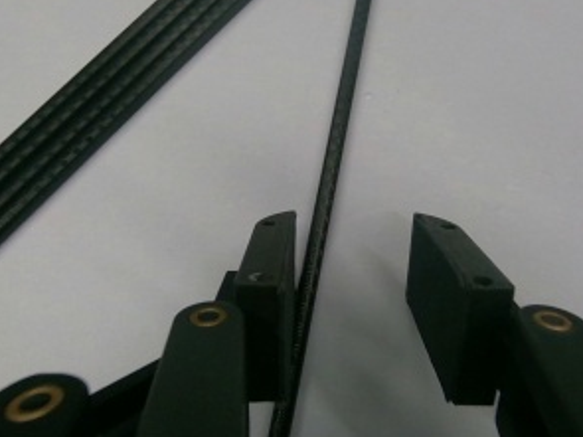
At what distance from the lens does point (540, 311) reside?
6.4 centimetres

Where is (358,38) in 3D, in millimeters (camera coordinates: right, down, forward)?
(23, -63, 148)

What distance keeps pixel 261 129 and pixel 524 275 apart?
0.087 m

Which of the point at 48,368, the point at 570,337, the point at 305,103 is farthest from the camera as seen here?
the point at 305,103

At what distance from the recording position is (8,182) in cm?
12.7

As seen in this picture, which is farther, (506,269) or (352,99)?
(352,99)

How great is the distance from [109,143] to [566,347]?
12.7cm

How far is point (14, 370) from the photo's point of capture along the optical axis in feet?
0.359

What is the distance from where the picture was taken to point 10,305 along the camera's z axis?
11.6cm

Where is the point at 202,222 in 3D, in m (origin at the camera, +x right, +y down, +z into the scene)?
(-0.025, 0.001, 0.123)

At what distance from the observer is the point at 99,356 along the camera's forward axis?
11.0 cm

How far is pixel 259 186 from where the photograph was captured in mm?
127

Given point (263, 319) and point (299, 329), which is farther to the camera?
point (299, 329)

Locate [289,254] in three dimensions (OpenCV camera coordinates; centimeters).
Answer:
(0.0, 0.7, 8.1)

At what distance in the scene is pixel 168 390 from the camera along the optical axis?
0.052 m

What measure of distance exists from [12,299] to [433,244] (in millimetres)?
108

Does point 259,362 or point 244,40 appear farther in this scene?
point 244,40

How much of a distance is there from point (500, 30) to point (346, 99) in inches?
2.53

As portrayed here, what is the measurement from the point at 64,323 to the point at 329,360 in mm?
69

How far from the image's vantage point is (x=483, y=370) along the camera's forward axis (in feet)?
0.217

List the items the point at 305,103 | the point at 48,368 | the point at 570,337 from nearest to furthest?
the point at 570,337 < the point at 48,368 < the point at 305,103

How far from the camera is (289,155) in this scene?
13.1 centimetres

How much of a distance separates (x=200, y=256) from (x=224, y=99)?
52mm
